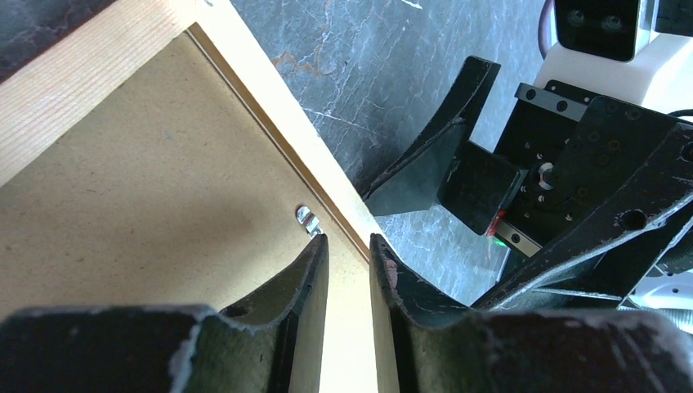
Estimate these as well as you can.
> Need the farther of the spot at column 382, row 143 and the spot at column 146, row 282 from the camera.
Options: the spot at column 146, row 282 | the spot at column 382, row 143
the spot at column 382, row 143
> Is the spot at column 315, row 354 less than 0.049 m from the camera?
Options: Yes | No
No
> Tell me the distance from the camera to the spot at column 20, row 214.
Options: 0.089 m | 0.140 m
0.089 m
> What's the range from the camera to the spot at column 345, row 310?
Options: 0.203 m | 0.433 m | 0.296 m
0.203 m
> Is the distance from the camera to the spot at column 583, row 110 greater than the distance to the spot at column 387, row 158?
Options: No | Yes
No
